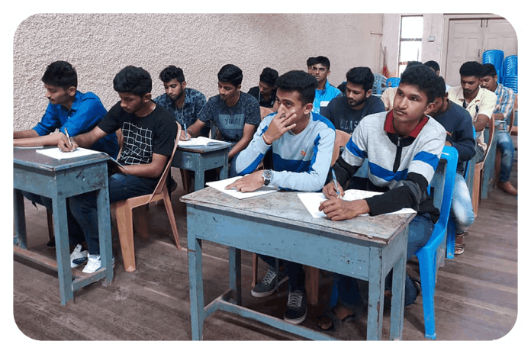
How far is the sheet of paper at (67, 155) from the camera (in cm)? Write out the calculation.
Opposite edges: (38, 153), (100, 152)
Real size: about 30.0 cm
Size in the image = sqrt((100 - 38)^2 + (153 - 152)^2) = 62 px
Focal length: about 470 px
Depth = focal length * real size / size in the image = 470 * 30.0 / 62 = 227.4 cm
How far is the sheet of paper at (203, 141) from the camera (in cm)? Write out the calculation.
Opposite edges: (178, 143), (224, 141)
Real size: about 29.5 cm
Size in the image = sqrt((224 - 178)^2 + (143 - 141)^2) = 46 px
Depth = focal length * real size / size in the image = 470 * 29.5 / 46 = 301.4 cm
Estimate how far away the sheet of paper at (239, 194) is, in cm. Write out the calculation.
Opposite edges: (205, 183), (278, 190)
Real size: about 26.8 cm
Size in the image = sqrt((278 - 205)^2 + (190 - 183)^2) = 73 px
Depth = focal length * real size / size in the image = 470 * 26.8 / 73 = 172.5 cm
